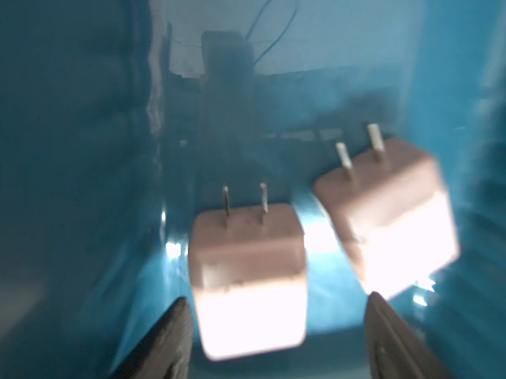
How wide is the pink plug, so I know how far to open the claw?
39 mm.
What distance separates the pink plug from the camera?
92 mm.
